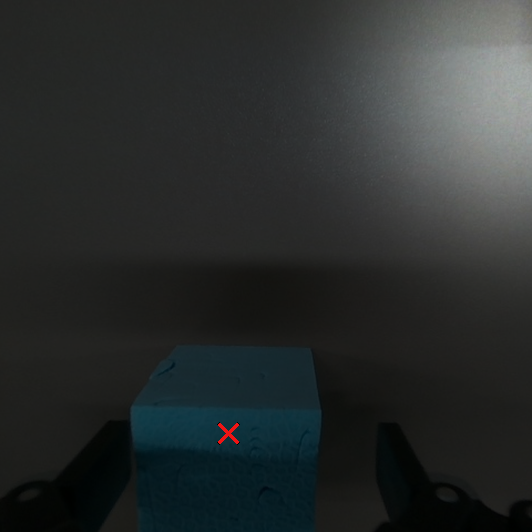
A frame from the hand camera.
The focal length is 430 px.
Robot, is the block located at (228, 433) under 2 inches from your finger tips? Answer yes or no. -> Yes
